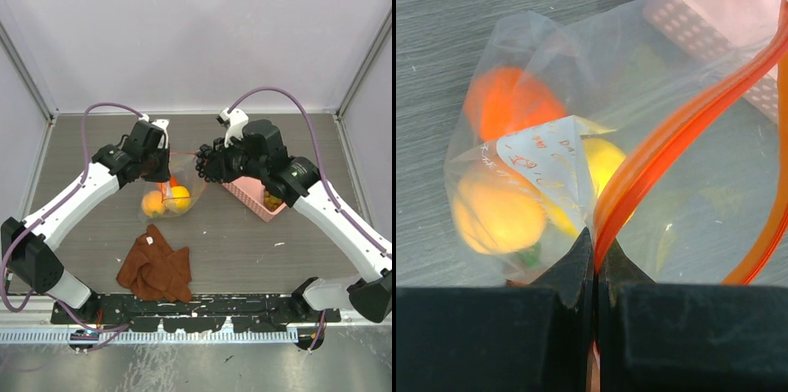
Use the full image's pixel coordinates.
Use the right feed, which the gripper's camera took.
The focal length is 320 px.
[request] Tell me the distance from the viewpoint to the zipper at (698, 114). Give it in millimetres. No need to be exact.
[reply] 104
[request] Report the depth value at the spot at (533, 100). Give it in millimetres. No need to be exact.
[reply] 282
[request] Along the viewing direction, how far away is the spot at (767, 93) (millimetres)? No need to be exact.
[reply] 306
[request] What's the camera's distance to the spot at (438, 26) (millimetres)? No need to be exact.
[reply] 285
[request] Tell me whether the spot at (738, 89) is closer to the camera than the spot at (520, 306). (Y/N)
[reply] N
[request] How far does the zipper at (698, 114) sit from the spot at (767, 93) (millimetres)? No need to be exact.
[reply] 255
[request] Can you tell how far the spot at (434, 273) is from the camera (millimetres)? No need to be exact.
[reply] 324
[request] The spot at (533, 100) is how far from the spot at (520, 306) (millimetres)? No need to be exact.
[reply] 270
